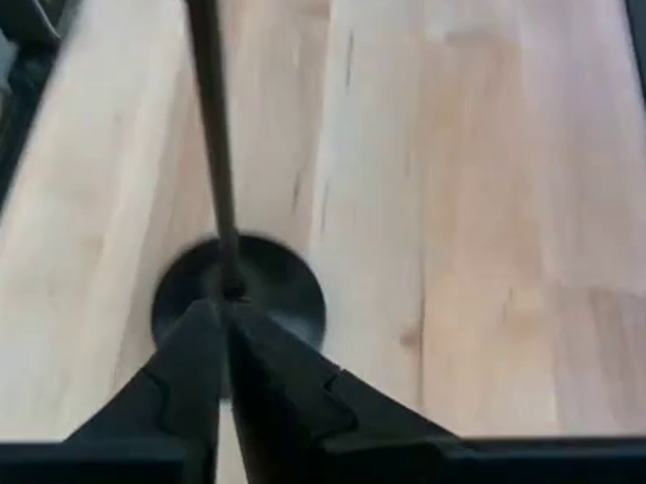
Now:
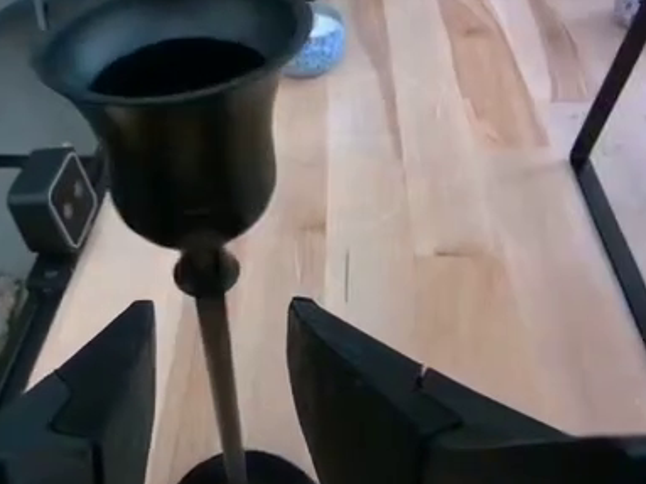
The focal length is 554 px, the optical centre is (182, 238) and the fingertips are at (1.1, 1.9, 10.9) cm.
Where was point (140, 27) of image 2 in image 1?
out of view
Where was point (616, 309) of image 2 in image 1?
[629, 102]
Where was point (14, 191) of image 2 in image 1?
out of view
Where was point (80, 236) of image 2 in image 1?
[59, 25]
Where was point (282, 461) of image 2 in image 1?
[275, 239]
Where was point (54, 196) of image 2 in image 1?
out of view
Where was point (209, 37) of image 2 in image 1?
out of view
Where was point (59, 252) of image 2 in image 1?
[39, 40]
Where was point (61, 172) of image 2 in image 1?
out of view
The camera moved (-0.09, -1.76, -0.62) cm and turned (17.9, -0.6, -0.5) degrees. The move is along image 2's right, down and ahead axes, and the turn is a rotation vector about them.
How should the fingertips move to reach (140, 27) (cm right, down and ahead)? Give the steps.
In image 1: out of view, so can't triangulate
Depth ~ 9.2 cm
Right of the camera = (x - centre x) * depth / focal length = (140 - 182) * 9.2 / 554 = -0.7 cm
Down from the camera = (y - centre y) * depth / focal length = (27 - 238) * 9.2 / 554 = -3.5 cm
From the fingertips = (right, down, depth) - fingertips = (-0.7, -3.5, 9.2) - (1.1, 1.9, 10.9) = (-1.8, -5.4, -1.7) cm
Between the fingers? no
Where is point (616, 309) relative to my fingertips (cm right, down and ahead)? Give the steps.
In image 1: (629, 102)
Lens distortion: too large to triangulate
Depth ~ 25.1 cm
Right of the camera ~ 20.0 cm
Down from the camera ~ 3.2 cm
From the fingertips = (right, down, depth) - fingertips = (20.0, 3.2, 25.1) - (1.1, 1.9, 10.9) = (18.9, 1.3, 14.2) cm
Between the fingers? no
